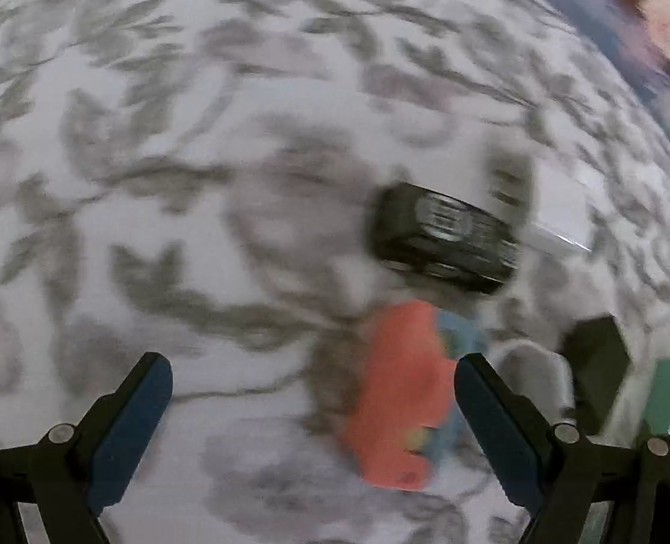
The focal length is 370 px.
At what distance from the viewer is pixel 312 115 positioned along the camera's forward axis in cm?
15.5

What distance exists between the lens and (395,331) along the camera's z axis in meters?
0.129

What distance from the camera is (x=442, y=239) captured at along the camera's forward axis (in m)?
0.132

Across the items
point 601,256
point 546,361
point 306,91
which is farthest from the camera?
point 601,256

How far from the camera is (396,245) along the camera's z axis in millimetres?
137

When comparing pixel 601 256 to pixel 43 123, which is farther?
pixel 601 256

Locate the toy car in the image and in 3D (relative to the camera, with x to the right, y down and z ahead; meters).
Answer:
(445, 238), at (0.041, -0.012, 0.132)

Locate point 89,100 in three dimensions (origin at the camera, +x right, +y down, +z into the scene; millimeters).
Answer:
(-115, -80, 132)

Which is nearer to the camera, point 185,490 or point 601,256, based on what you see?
point 185,490

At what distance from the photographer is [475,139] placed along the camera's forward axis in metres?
0.171

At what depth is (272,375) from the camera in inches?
5.20

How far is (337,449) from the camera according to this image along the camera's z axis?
13.3 cm

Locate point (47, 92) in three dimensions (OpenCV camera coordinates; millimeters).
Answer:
(-143, -89, 126)

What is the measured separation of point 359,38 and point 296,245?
126 mm

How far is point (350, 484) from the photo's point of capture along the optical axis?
131 mm

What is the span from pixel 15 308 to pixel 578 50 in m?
0.446

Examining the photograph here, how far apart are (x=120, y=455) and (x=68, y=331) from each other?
0.226ft

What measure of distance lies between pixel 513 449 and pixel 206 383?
0.339ft
